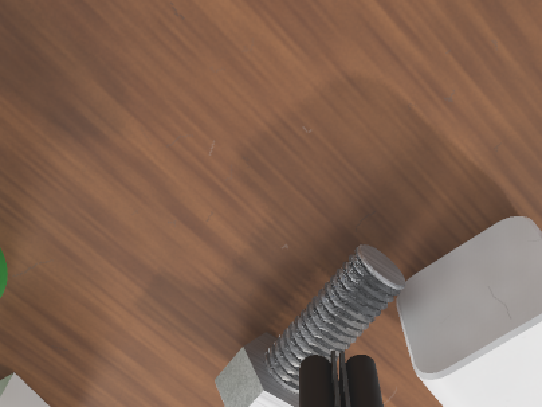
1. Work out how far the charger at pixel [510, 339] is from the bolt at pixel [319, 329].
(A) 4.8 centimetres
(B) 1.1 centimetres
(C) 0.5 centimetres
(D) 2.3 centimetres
(A)
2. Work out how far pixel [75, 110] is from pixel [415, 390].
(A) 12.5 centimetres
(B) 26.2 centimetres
(A)
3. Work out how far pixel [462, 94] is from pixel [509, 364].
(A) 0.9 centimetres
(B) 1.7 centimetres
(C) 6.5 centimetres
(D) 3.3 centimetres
(C)
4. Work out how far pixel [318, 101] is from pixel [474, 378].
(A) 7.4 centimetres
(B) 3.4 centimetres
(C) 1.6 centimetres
(A)
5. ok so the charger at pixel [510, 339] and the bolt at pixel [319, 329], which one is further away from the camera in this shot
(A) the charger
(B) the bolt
(B)
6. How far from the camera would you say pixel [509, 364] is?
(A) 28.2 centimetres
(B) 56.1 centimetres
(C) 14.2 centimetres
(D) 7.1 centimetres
(C)
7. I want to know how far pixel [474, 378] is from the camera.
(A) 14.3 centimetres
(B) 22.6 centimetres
(A)
